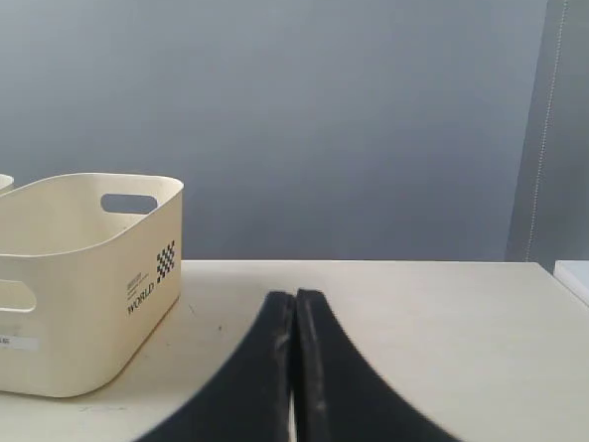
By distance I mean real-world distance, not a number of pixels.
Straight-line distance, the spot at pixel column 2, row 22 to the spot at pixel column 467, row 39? roughly 80.3 cm
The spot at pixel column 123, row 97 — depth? roughly 88.3 cm
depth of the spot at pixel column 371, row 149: roughly 89.1 cm
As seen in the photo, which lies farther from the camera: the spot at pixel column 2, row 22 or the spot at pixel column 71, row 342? the spot at pixel column 2, row 22
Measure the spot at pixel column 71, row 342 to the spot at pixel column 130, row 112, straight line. roughly 57.3 cm
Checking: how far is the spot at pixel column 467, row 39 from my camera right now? roughly 81.7 cm
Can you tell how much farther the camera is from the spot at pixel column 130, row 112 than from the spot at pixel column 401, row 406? roughly 81.9 cm
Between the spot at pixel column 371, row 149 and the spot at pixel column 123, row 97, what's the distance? roughly 46.1 cm
